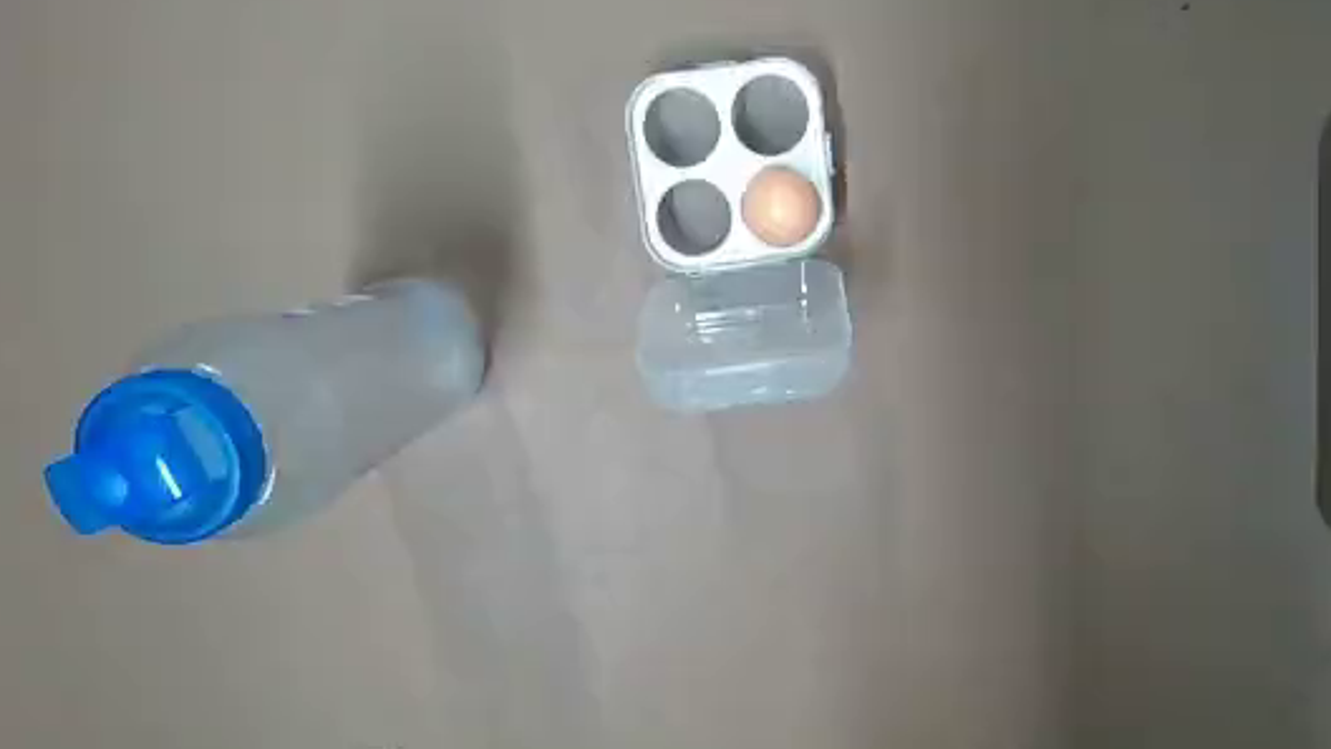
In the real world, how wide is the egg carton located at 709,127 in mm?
106 mm

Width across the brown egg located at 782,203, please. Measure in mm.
Somewhere near 40 mm.

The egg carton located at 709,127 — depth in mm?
Depth: 518 mm.

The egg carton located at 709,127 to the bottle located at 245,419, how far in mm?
I'd say 285 mm.

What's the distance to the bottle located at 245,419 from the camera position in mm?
Looks like 345 mm.

